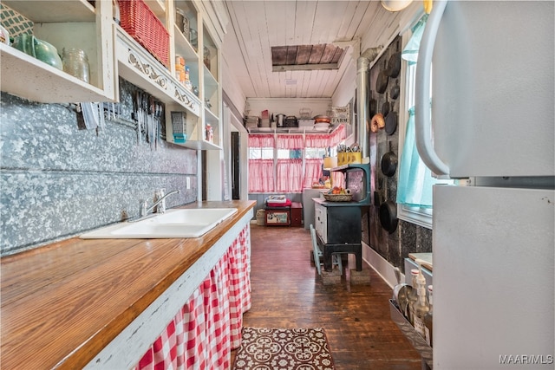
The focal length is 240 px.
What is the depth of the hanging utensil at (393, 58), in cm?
227.1
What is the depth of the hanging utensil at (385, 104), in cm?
252.1
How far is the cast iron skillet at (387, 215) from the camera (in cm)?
242.4
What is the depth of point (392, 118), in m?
2.371
